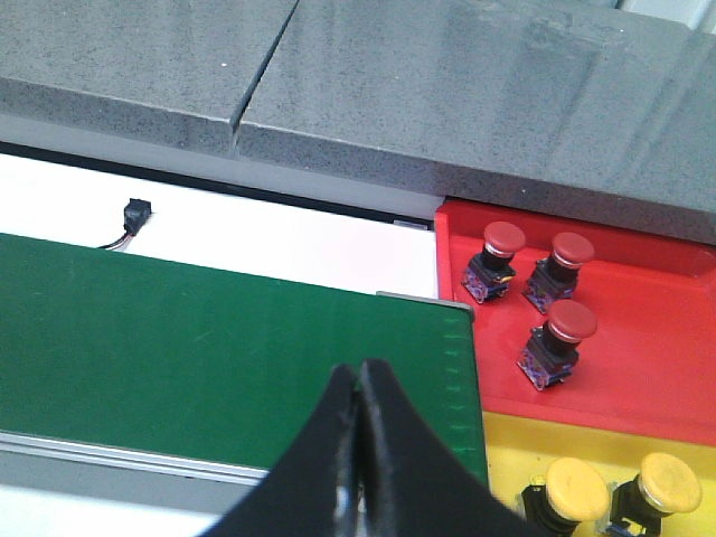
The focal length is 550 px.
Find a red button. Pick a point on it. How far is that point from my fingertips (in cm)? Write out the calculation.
Where the fingertips would meet: at (368, 406), depth: about 11.7 cm
Red button: at (573, 321), depth: about 42.8 cm
Forward = object depth - fingertip depth = 42.8 - 11.7 = 31.1 cm
Right of the fingertips: about 16.6 cm
Down from the fingertips: about 1.9 cm
Total distance = sqrt(forward^2 + right^2 + down^2) = sqrt(31.1^2 + 16.6^2 + 1.9^2) = 35.3 cm
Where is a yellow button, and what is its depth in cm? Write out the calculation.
Location: (577, 495)
Opposite edges: (546, 489), (606, 489)
Size in pixels = 606 - 546 = 60 px
Real size: about 3.7 cm
Distance = focal length * real size / size in pixels = 550 * 3.7 / 60 = 33.9 cm
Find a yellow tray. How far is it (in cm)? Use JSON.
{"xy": [523, 446], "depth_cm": 42.4}
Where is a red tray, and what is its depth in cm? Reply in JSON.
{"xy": [642, 379], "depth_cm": 49.5}
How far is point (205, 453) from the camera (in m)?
0.317
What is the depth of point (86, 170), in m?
0.585
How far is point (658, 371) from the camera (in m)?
0.505
